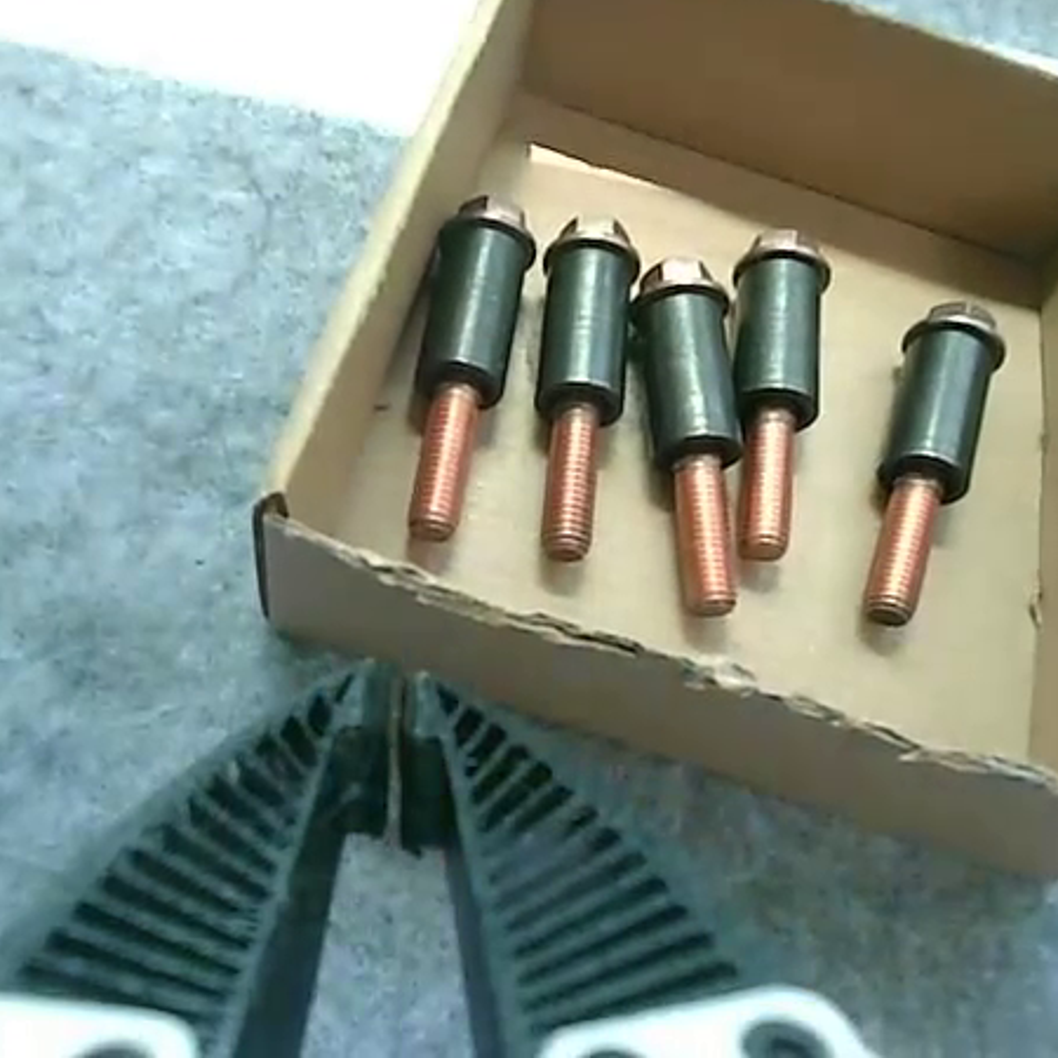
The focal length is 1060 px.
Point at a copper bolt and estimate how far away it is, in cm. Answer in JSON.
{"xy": [901, 553], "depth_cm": 20.5}
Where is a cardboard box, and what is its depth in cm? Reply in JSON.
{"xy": [640, 81], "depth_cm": 24.7}
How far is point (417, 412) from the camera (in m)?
0.21
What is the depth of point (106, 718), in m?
0.18
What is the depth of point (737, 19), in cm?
22.8
